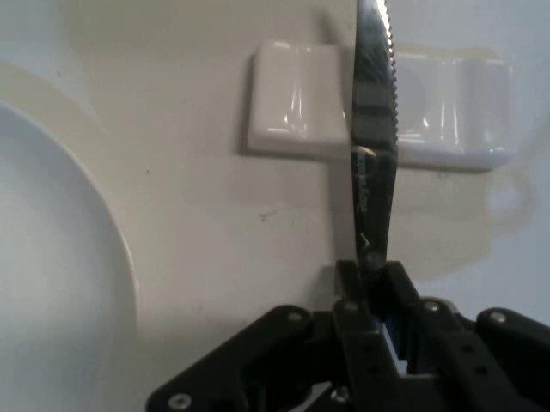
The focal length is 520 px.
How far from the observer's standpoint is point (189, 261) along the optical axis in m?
0.210

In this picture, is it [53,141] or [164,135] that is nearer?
[53,141]

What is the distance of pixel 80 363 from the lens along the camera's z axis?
198mm

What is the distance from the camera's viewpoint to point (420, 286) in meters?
0.213

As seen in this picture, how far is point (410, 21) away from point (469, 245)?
9.7 cm

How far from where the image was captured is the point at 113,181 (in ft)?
0.693

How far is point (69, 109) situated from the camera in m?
0.213

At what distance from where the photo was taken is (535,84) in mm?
221

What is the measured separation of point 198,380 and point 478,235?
14.8cm

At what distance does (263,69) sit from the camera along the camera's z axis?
203mm

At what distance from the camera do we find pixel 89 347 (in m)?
0.199

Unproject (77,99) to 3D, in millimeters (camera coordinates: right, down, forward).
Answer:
(-81, -43, 214)

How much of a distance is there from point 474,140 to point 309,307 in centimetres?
9.2

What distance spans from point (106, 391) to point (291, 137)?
0.118m

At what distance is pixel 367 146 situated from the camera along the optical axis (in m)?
0.180

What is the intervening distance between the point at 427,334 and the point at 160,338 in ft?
0.389

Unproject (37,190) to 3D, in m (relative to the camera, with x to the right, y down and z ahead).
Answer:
(-0.092, -0.006, 0.203)

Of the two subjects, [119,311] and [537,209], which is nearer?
[119,311]

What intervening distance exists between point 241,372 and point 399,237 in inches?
4.70

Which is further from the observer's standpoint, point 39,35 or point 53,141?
point 39,35

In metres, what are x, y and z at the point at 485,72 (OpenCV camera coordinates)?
(0.082, -0.052, 0.207)
